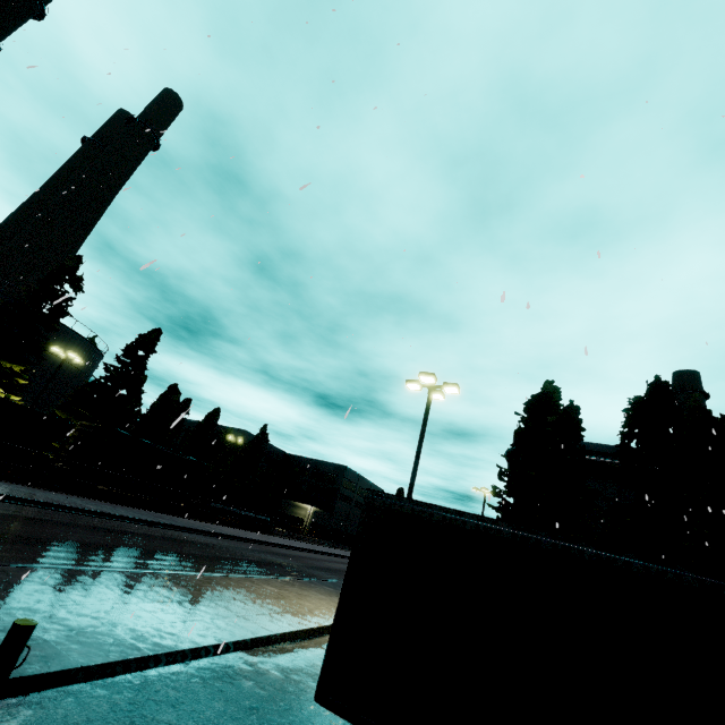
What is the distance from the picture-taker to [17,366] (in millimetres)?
31109

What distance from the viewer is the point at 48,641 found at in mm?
5875

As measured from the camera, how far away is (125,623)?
24.3 ft

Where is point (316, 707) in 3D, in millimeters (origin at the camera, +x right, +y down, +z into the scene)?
(-862, 6479, 6809)

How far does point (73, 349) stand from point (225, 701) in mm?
43827

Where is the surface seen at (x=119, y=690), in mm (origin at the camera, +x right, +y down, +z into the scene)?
(-3713, 5011, 5539)

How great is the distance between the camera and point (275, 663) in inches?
323

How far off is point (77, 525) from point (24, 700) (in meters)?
15.5

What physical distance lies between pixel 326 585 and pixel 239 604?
33.2ft

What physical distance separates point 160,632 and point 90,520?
15.7 metres

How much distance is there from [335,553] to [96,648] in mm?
45516

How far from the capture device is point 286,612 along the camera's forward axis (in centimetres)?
1197

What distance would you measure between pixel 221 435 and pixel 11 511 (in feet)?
178

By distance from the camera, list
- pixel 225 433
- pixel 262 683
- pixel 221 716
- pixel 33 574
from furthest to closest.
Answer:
pixel 225 433
pixel 33 574
pixel 262 683
pixel 221 716

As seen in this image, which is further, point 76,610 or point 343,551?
point 343,551

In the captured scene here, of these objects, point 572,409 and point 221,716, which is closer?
point 221,716

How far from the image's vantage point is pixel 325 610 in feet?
46.0

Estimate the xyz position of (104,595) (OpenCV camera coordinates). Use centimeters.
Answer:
(-611, 552, 859)

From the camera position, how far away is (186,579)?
1223cm

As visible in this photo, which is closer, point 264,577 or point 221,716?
point 221,716

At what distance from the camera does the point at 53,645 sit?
5.83 metres

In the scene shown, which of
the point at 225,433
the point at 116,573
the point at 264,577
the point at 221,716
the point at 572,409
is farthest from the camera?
the point at 225,433

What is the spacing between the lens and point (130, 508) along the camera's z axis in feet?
91.0
